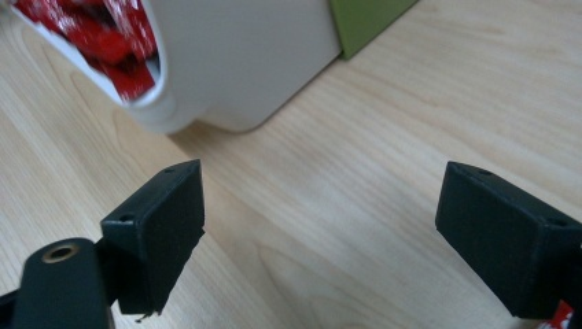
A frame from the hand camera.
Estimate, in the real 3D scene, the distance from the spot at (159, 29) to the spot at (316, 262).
Roughly 10.5 centimetres.
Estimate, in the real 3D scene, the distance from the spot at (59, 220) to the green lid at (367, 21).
Roughly 20.4 centimetres.
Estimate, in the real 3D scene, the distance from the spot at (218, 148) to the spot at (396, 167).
Roughly 9.5 centimetres.
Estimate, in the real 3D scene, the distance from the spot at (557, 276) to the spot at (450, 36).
Roughly 19.7 centimetres.
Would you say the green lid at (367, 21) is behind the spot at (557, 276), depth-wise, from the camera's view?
Yes.
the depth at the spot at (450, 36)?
Roughly 21.2 centimetres.
